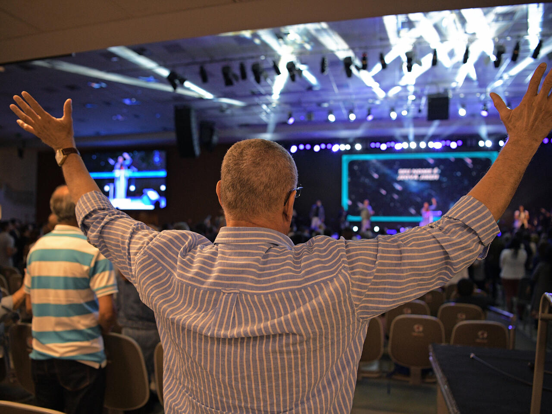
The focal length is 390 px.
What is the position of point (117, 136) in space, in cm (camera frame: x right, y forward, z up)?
(-573, 1421, 254)

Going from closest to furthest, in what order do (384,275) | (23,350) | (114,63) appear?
(384,275) < (23,350) < (114,63)

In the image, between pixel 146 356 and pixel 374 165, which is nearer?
pixel 146 356

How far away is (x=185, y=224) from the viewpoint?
12.4 ft

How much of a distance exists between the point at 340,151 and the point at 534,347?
393 inches

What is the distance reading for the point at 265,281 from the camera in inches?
33.5

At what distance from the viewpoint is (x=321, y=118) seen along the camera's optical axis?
12469mm

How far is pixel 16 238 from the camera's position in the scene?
905cm

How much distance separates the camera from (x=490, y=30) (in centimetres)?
650

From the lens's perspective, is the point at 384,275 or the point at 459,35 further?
the point at 459,35

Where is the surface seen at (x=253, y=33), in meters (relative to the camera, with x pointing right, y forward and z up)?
(-0.37, 6.59, 2.91)

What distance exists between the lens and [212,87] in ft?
31.2

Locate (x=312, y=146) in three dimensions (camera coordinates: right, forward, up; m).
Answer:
(1.31, 14.27, 2.21)

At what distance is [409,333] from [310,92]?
753cm

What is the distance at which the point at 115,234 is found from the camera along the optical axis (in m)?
1.03

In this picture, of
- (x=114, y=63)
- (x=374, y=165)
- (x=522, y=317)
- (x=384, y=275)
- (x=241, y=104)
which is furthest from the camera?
(x=374, y=165)

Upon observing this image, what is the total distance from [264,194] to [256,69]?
23.1 feet

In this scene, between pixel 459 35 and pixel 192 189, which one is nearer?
pixel 459 35

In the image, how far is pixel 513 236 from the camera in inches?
247

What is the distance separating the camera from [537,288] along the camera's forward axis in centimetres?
492

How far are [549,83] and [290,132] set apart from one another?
1237cm

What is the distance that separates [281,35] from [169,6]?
14.8 ft

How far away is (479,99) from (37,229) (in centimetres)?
1177
